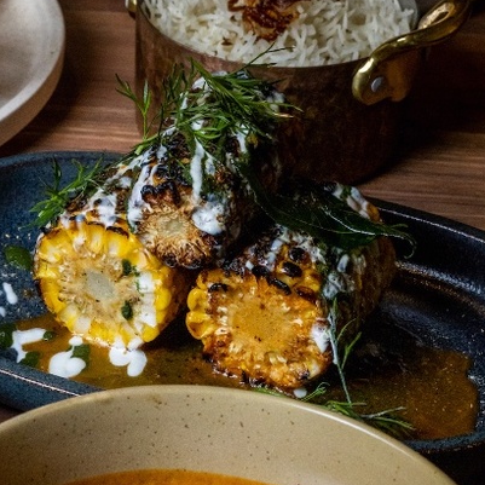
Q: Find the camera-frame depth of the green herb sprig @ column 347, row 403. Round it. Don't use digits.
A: Sixty-five centimetres
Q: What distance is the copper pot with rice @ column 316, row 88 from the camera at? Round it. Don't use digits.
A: Seventy-five centimetres
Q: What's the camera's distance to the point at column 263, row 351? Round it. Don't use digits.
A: Sixty-eight centimetres
